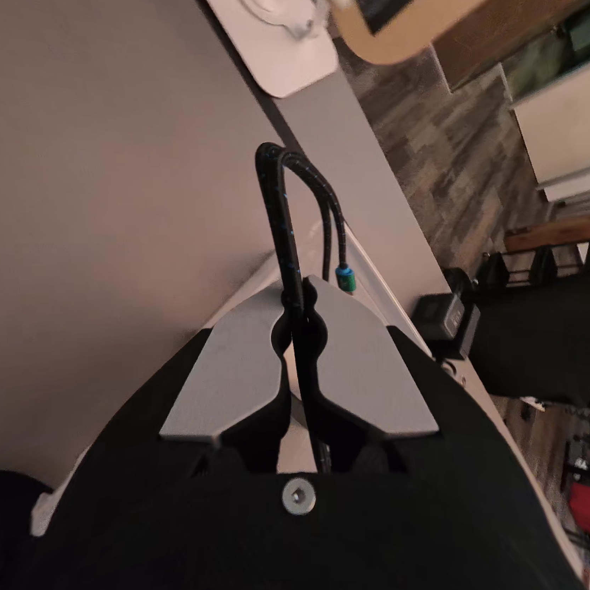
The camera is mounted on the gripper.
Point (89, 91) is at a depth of 249 mm.
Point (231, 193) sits 316 mm from the camera.
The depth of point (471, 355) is 816 mm.
